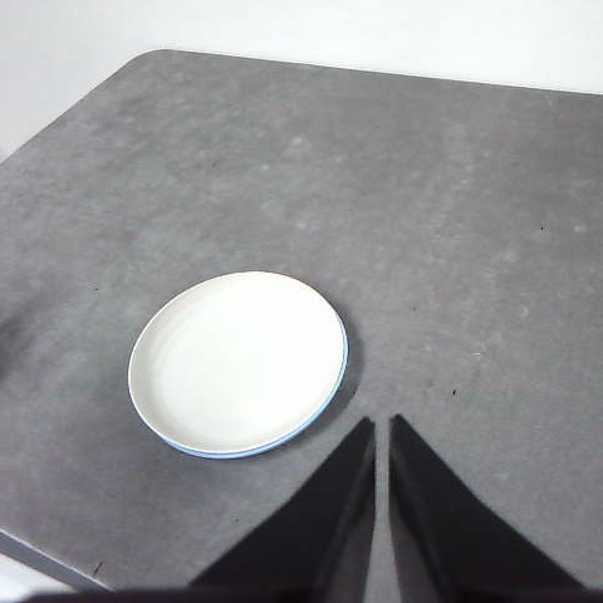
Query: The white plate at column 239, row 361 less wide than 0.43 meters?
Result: yes
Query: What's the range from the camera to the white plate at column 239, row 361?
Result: Depth: 55.7 centimeters.
